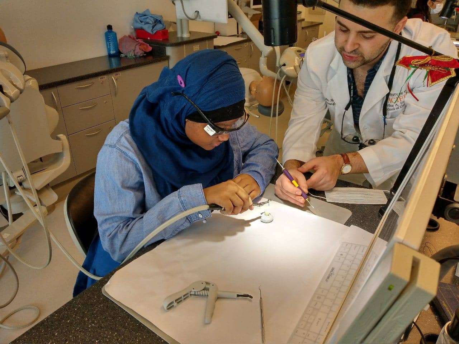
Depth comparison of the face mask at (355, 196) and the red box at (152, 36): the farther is the red box.
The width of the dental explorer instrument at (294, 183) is 0.011 metres.
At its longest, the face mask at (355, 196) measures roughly 0.153 metres.
